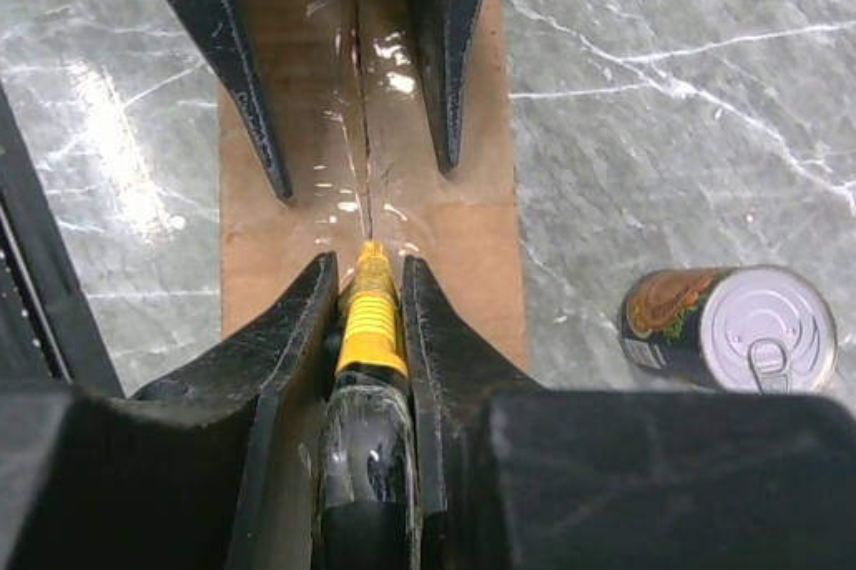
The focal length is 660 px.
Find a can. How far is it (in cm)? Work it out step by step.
Pixel: (752, 329)
Edges: (620, 329), (835, 329)
Size in the image = 835 - 620 = 215 px
Actual size ≈ 12.0 cm
Distance = focal length · actual size / size in the image = 660 · 12.0 / 215 = 36.8 cm
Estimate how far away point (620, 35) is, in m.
0.47
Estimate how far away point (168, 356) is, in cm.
42.0
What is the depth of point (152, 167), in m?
0.44
